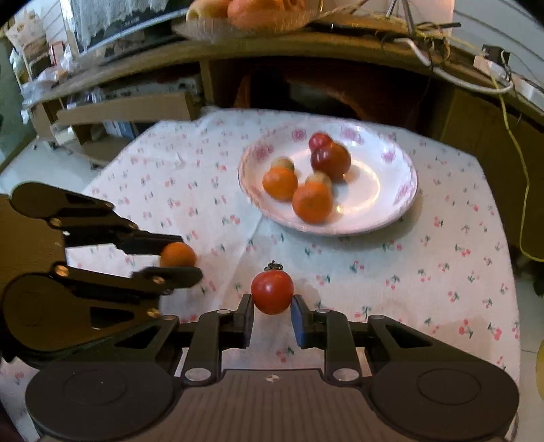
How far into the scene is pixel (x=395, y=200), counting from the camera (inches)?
About 8.6 inches
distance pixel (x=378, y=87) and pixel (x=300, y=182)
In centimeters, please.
About 29.5 centimeters
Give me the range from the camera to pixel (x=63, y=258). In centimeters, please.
About 9.6 centimeters
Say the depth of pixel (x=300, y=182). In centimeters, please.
About 26.6 centimeters
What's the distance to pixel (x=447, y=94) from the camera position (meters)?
About 0.273 meters
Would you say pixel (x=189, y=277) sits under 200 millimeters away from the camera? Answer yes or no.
Yes
